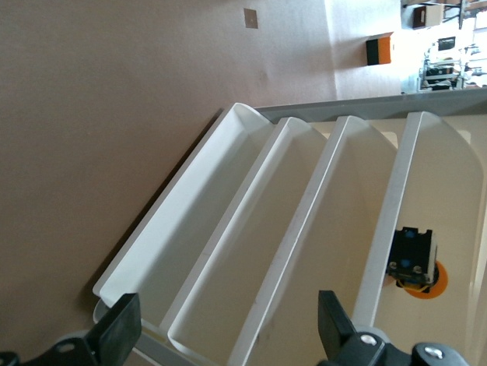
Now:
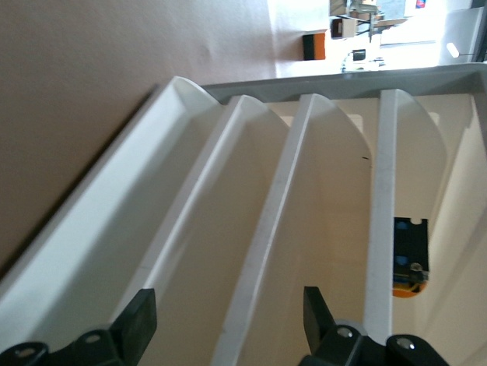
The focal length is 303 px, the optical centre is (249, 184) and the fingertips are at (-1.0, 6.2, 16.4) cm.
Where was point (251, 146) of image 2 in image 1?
[297, 156]
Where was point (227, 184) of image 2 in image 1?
[273, 191]
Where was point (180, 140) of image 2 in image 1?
[239, 153]
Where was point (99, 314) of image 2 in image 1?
[173, 286]
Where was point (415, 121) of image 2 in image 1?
[444, 138]
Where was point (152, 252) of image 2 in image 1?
[210, 243]
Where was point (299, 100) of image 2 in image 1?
[336, 121]
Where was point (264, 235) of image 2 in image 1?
[292, 235]
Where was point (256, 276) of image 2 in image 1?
[282, 266]
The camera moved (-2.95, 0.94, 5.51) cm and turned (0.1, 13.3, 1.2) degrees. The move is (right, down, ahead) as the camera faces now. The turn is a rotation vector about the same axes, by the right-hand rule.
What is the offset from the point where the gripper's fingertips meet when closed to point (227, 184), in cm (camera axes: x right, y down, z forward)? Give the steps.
Match in image 1: (273, 191)
Lens distortion: small
Without the rotation = (273, 191) rotated by (-0.1, -13.3, -1.2) degrees = (202, 192)
Parallax in x = 202 - 227 = -25 px
Pixels from centre = 202 - 249 = -47 px
Depth = (focal length * move right - pixels from centre * move ahead) / parallax = (303 * (-2.95) - (-47) * 5.51) / (-25) = (-893.85 - (-258.97)) / (-25) = -634.88 / (-25) = 25.4 cm
Right of the camera = (x - centre x) * depth / focal length = (227 - 249) * 25.4 / 303 = -1.8 cm
Down from the camera = (y - centre y) * depth / focal length = (184 - 184) * 25.4 / 303 = 0.0 cm
From the fingertips = (right, down, depth) - fingertips = (-1.8, 0.0, 25.4) - (-1.0, 6.2, 16.4) = (-0.8, -6.2, 9.0) cm
If I closed now, would that point be between the fingertips? no
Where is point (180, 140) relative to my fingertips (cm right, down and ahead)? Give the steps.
Match in image 1: (239, 153)
Lens distortion: small
Without the rotation = (239, 153) rotated by (-0.1, -13.3, -1.2) degrees = (166, 153)
Parallax in x = 166 - 180 = -14 px
Pixels from centre = 166 - 249 = -83 px
Depth = (focal length * move right - pixels from centre * move ahead) / parallax = (303 * (-2.95) - (-83) * 5.51) / (-14) = (-893.85 - (-457.33)) / (-14) = -436.52 / (-14) = 31.2 cm
Right of the camera = (x - centre x) * depth / focal length = (180 - 249) * 31.2 / 303 = -7.1 cm
Down from the camera = (y - centre y) * depth / focal length = (140 - 184) * 31.2 / 303 = -4.5 cm
From the fingertips = (right, down, depth) - fingertips = (-7.1, -4.5, 31.2) - (-1.0, 6.2, 16.4) = (-6.1, -10.7, 14.8) cm
If I closed now, would that point be between the fingertips? no
